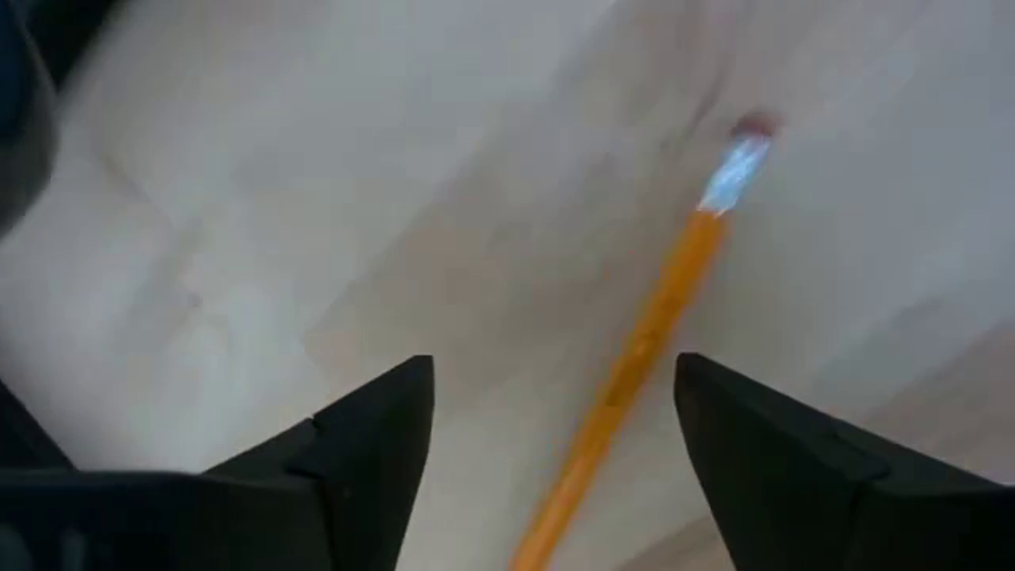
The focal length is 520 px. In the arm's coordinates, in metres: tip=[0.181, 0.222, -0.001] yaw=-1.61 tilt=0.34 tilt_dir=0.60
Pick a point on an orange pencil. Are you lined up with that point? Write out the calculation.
Orange pencil: at (636, 357)
Going straight down, the gripper lands at: (564, 367)
Gap right in the image ≈ 0.017 m
Gap up in the image ≈ 0.003 m
Image right, in the arm's axes = (cos(yaw), sin(yaw)) = (cos(-1.61), sin(-1.61)) = (-0.039, -0.999)
Image up, in the arm's axes = (-sin(yaw), cos(yaw)) = (0.999, -0.039)
Move = gap right · image right + gap up · image up = 0.017 · (-0.039, -0.999) + 0.003 · (0.999, -0.039) = (0.002, -0.017) m
New position = tip + move = (0.181, 0.222) + (0.002, -0.017) = (0.183, 0.205) m
Distance to move = √(0.002² + (-0.017)²) = 0.017 m
Lined up (within 0.02 m)? 0.017 < 0.02, so yes
